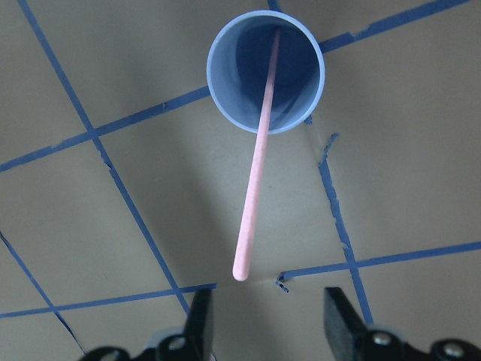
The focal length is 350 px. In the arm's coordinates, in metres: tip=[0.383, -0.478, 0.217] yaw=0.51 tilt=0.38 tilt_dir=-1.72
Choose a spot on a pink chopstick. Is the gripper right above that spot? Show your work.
Pink chopstick: at (241, 267)
Going straight down, the gripper lands at: (305, 156)
Offset right in the picture: about -0.018 m
Offset up in the picture: about 0.003 m
Picture right, in the arm's axes = (cos(yaw), sin(yaw)) = (cos(0.51), sin(0.51)) = (0.873, 0.488)
Picture up, in the arm's axes = (-sin(yaw), cos(yaw)) = (-0.488, 0.873)
Move = offset right * picture right + offset up * picture up = -0.018 * (0.873, 0.488) + 0.003 * (-0.488, 0.873) = (-0.017, -0.006) m
Target = tip + move = (0.383, -0.478) + (-0.017, -0.006) = (0.366, -0.484) m
Distance to move = sqrt((-0.017)^2 + (-0.006)^2) = 0.018 m
Lined up (within 0.02 m)? 0.018 < 0.02, so yes
